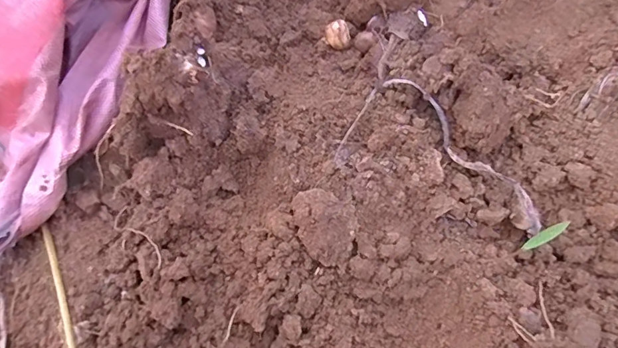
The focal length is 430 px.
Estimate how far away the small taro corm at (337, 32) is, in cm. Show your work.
Edge pixels: (338, 19), (338, 50)
Actual span ≈ 4.9 cm
Span in pixels = 50 - 19 = 31 px
Depth = focal length · actual span / span in pixels = 430 · 4.9 / 31 = 68.0 cm
